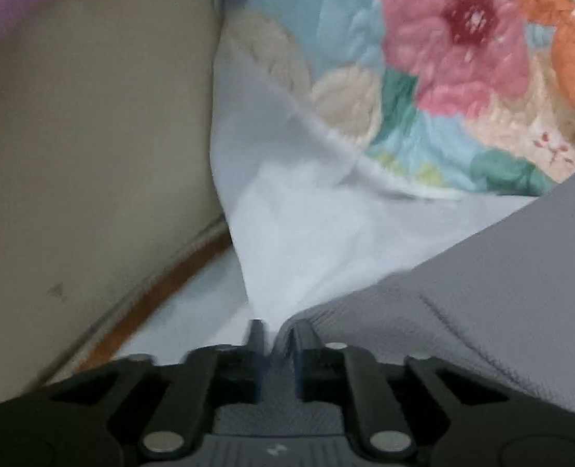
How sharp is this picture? The image is rather soft and blurry, with little fine detail.
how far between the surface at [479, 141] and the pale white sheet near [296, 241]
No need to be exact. 139 mm.
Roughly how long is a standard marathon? About 42.2 kilometres
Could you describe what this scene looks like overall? Several fabrics are laid out together: a plain grey cloth at the lower right, a white cloth in the middle, and a colourful floral fabric at the top. A smooth beige surface fills the left side, with a brown strip along its edge. Dark gripper parts are visible along the bottom.
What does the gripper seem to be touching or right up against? The grey cloth
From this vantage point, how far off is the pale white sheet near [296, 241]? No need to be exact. 189 mm.
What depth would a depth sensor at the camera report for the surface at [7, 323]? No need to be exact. 146 mm.
